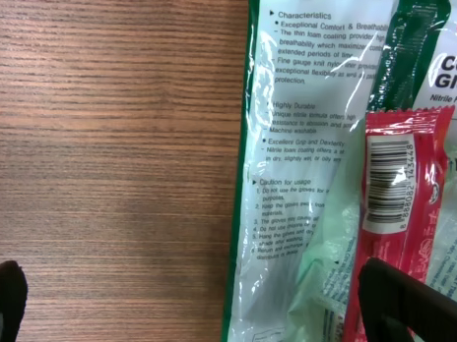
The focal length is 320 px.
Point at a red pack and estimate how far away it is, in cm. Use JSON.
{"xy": [405, 135], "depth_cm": 9.9}
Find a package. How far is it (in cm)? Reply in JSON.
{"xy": [315, 45], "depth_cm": 12.4}
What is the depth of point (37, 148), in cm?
14.5
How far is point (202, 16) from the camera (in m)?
0.133
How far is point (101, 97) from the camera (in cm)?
14.0
